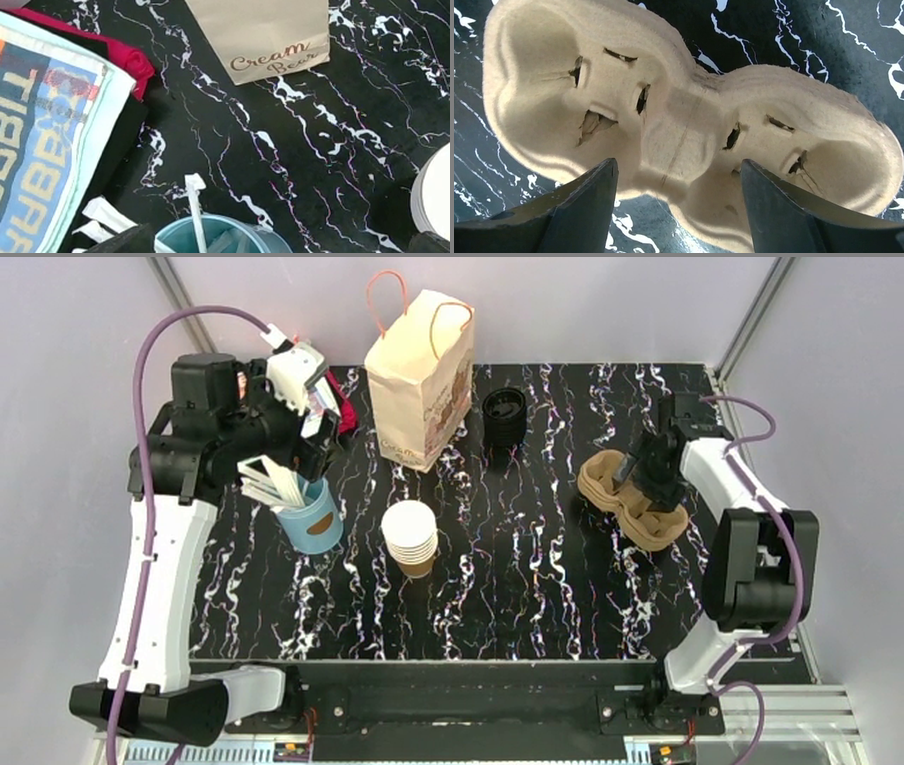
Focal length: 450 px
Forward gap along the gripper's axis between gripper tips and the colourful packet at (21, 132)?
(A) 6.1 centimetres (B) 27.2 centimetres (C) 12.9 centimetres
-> (B)
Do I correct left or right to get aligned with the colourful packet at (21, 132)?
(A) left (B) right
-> (A)
